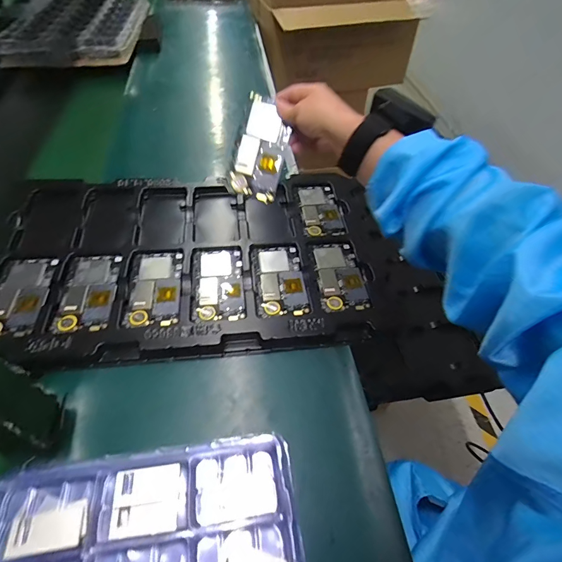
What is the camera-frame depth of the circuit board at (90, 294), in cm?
45.8
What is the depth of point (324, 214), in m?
0.591
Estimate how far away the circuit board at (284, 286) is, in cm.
49.2
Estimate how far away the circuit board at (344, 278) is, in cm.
50.3
